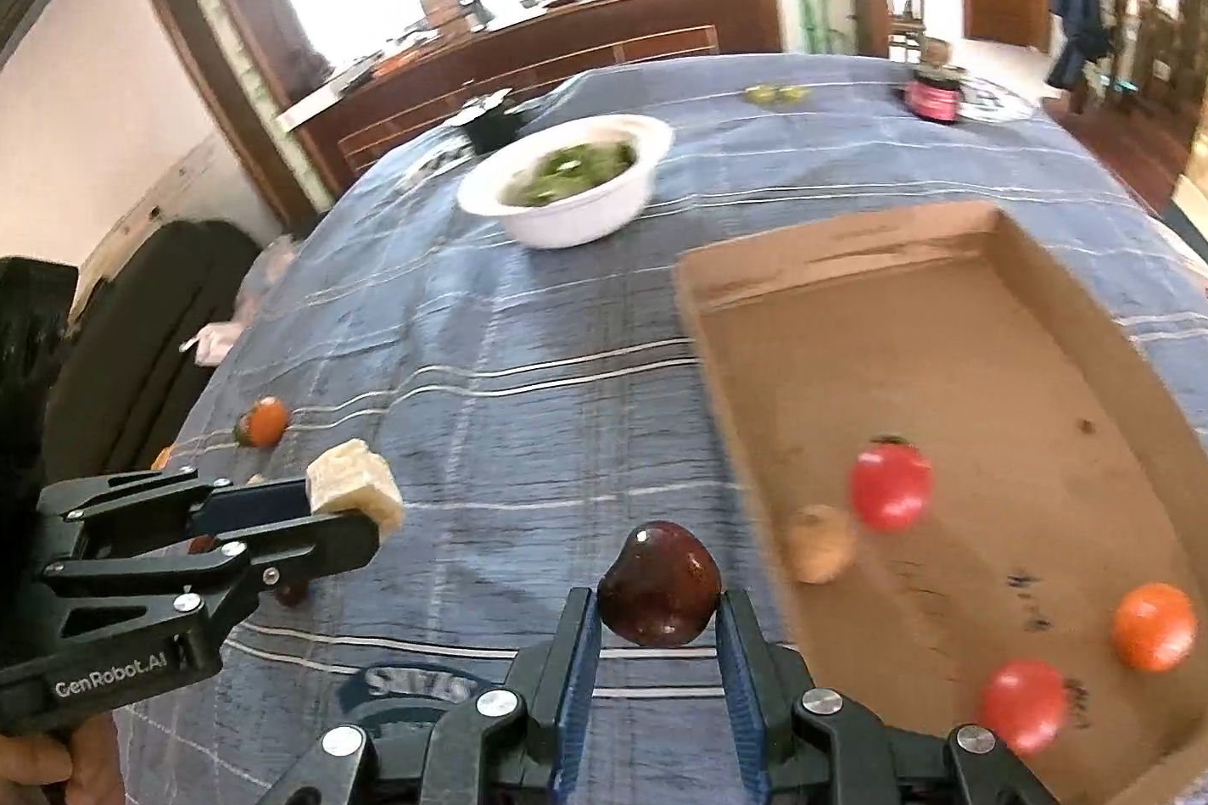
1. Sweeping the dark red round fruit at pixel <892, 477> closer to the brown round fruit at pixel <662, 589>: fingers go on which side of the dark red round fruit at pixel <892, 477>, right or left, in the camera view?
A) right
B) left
A) right
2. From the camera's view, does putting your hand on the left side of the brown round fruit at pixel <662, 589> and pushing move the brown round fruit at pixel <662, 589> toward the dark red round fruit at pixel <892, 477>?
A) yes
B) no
A) yes
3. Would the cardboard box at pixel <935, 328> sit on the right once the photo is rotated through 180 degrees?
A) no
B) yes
A) no
